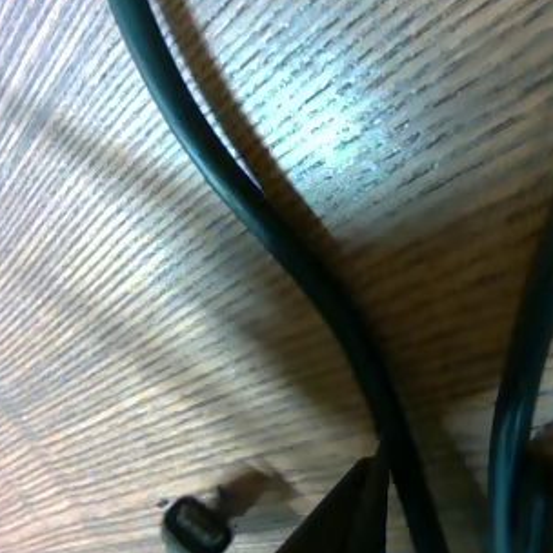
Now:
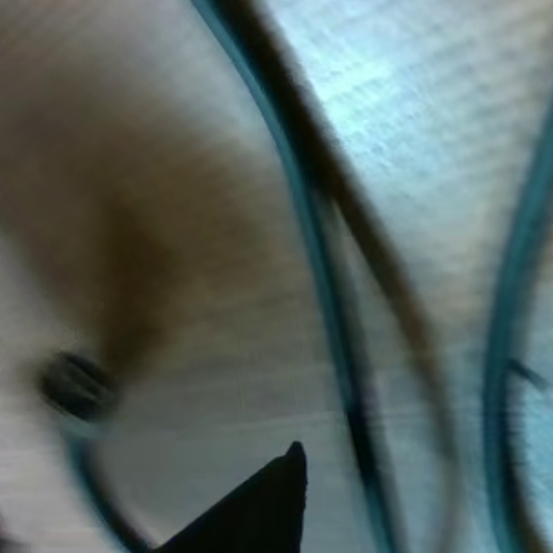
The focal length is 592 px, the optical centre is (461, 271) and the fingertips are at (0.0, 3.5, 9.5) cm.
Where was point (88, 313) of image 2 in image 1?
[216, 461]
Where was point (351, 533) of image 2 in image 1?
out of view
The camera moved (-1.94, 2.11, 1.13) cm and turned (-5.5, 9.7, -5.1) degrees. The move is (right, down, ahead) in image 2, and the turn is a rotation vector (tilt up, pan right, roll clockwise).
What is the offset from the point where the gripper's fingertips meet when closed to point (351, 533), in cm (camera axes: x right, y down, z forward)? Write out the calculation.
Same point in image 1: out of view, so can't triangulate
Depth ~ 12.8 cm
Right of the camera = (x - centre x) * depth / focal length = (351 - 461) * 12.8 / 592 = -2.4 cm
Down from the camera = (y - centre y) * depth / focal length = (533 - 271) * 12.8 / 592 = 5.7 cm
Offset = (right, down, depth) - fingertips = (-2.4, 5.7, 12.8) - (0.0, 3.5, 9.5) = (-2.4, 2.2, 3.3) cm
Would closing now pinch that exact spot? no
